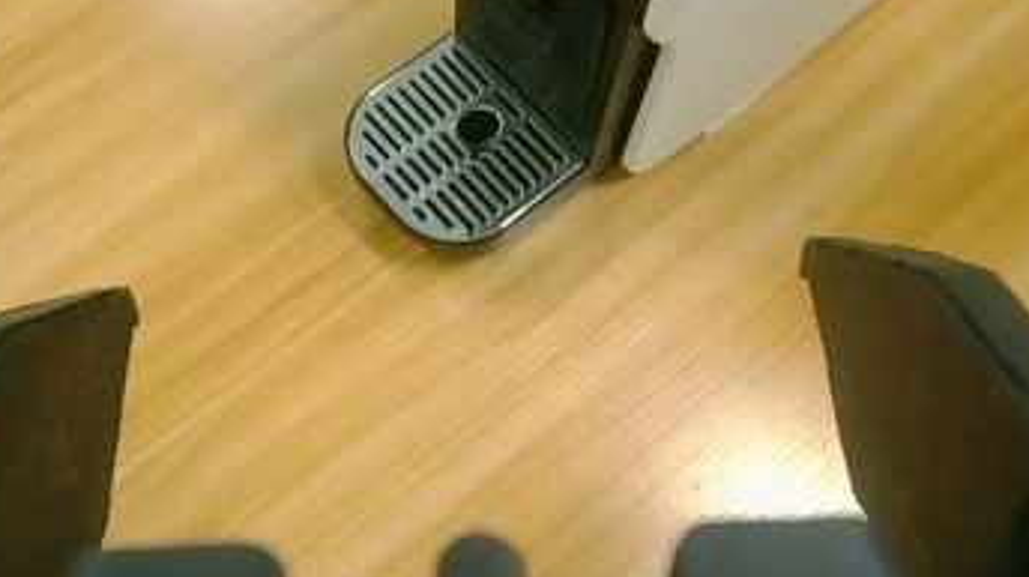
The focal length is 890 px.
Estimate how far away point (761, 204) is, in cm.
38.5
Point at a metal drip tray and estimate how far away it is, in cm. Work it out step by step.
Pixel: (447, 142)
Opposite edges: (383, 81), (523, 220)
Apparent size = sqrt((523 - 383)^2 + (220 - 81)^2) = 197 px
True size: about 8.4 cm
Depth = focal length * true size / apparent size = 890 * 8.4 / 197 = 37.9 cm
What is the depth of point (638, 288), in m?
0.371
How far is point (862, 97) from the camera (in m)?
0.402
